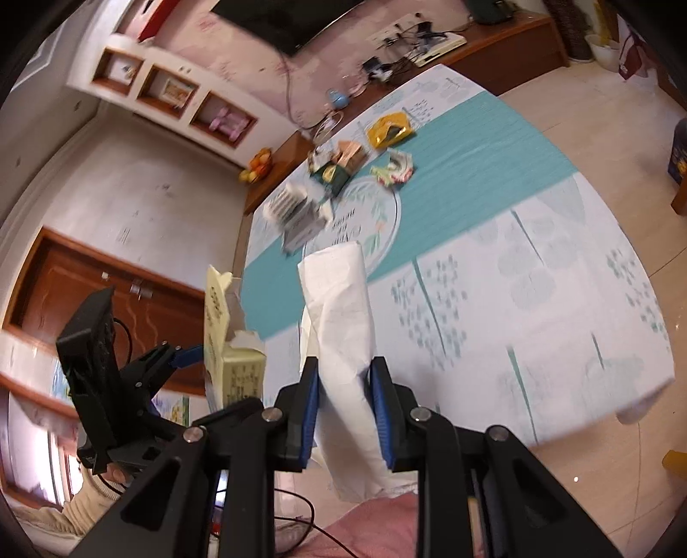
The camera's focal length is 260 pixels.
Camera-to-spot at (444, 372) range, in inches? Leave out the unit.
Answer:
9.0
Depth of the spot at (199, 307) minus depth of the spot at (317, 266), in inches? Leave out the unit.
Answer:
79.5
which of the spot at (136, 283) and the spot at (192, 304) does the camera see from farther away
Answer:
spot at (192, 304)
What is the depth value of the spot at (325, 265), in inches? Leave out the unit.
Answer:
5.8
Please tell me the depth of the spot at (277, 86) as seen from the camera. Answer in inches. Leave out the unit.
Answer:
46.9
Distance, the spot at (444, 372) to the spot at (325, 265), in inches? Leave out the unit.
Answer:
6.3
Estimate the distance that separates the spot at (136, 283) and the spot at (192, 304). Answer in inches. Leave out the unit.
Answer:
23.1
